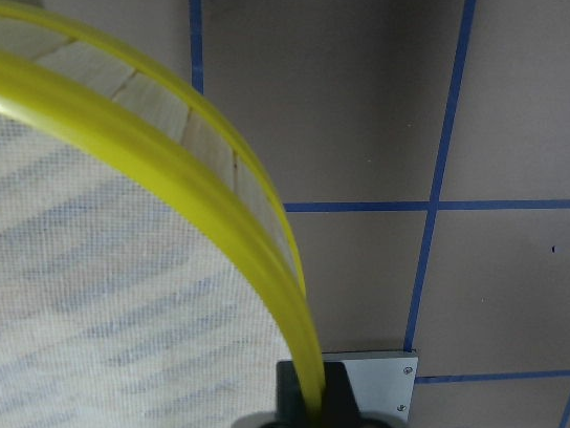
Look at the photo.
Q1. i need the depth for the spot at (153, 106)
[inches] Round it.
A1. About 5 in.

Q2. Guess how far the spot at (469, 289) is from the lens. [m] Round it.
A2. About 0.55 m.

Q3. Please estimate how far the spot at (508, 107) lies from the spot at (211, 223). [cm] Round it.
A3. About 44 cm.

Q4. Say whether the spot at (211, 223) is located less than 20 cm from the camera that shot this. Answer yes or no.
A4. Yes.

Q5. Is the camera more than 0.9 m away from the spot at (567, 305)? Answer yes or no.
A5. No.

